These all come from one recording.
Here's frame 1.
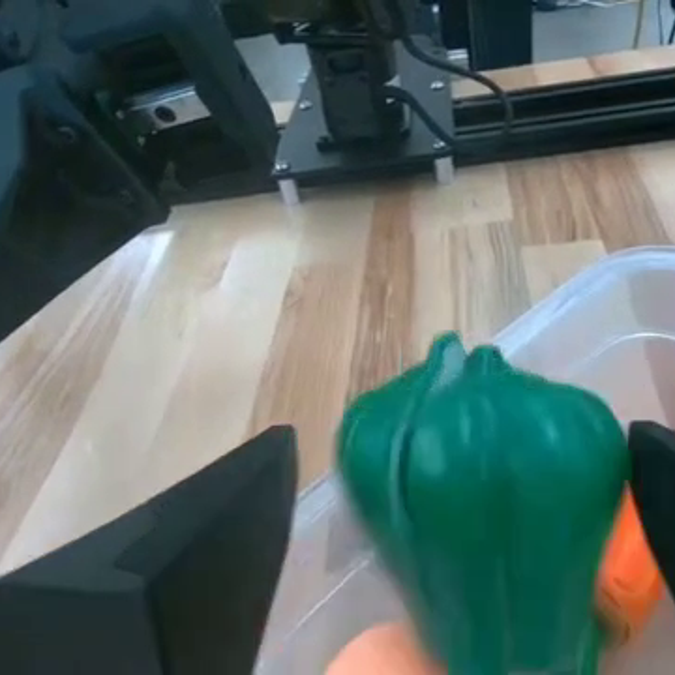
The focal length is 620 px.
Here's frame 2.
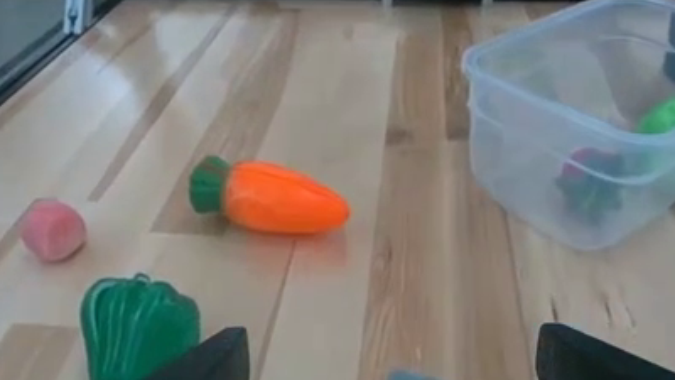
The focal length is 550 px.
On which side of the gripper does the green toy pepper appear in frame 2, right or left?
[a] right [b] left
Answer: b
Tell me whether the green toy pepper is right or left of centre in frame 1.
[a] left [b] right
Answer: b
